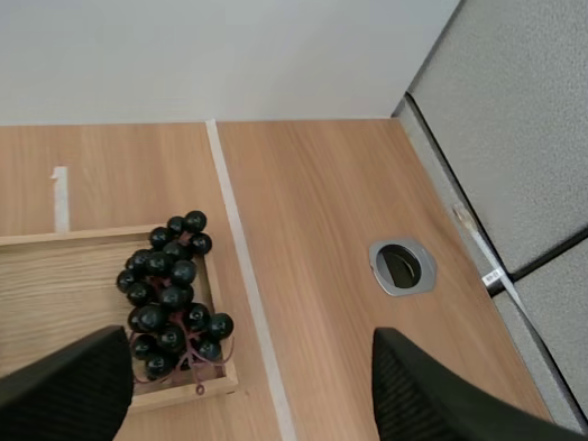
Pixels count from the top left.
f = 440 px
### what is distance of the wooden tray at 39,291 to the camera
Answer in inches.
14.3 inches

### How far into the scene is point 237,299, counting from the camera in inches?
16.3 inches

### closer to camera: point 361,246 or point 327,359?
point 327,359

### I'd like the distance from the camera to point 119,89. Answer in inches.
17.7 inches

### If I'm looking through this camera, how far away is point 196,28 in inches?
16.2 inches

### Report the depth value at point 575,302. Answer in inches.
16.1 inches

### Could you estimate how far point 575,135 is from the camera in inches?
15.3 inches

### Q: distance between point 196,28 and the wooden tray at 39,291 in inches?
10.8 inches

